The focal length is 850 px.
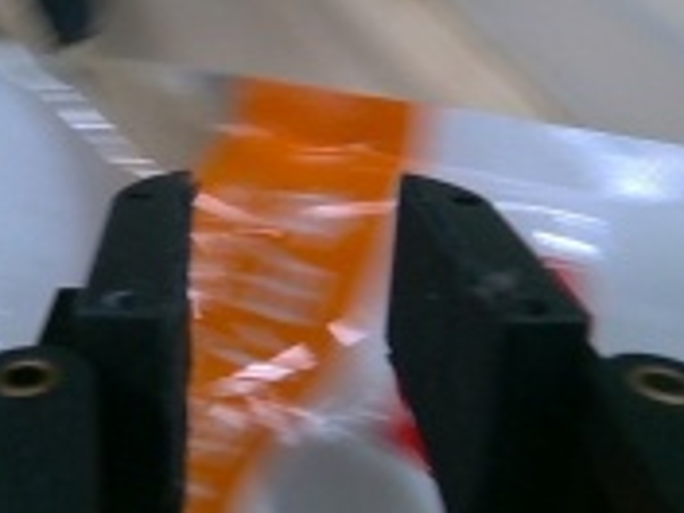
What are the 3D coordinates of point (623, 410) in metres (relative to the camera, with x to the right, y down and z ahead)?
(0.020, 0.011, 0.068)

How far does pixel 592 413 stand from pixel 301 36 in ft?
0.55

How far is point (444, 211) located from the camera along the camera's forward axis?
0.09m

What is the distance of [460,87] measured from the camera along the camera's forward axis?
22.0 centimetres

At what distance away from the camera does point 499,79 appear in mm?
223

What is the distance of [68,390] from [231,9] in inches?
6.89

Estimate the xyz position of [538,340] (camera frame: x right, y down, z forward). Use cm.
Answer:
(1.6, 0.7, 7.3)

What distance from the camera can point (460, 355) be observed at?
0.263 feet

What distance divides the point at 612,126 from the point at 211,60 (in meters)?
0.10

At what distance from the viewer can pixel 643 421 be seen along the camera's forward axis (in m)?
0.07

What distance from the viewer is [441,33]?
22.8 centimetres

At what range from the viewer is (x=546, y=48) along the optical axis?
0.20 m

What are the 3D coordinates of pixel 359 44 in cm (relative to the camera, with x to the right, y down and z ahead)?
(0.4, -5.6, 22.3)

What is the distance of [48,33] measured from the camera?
0.538 feet

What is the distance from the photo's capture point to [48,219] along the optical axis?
0.16 meters

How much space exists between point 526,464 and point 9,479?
4.4 cm
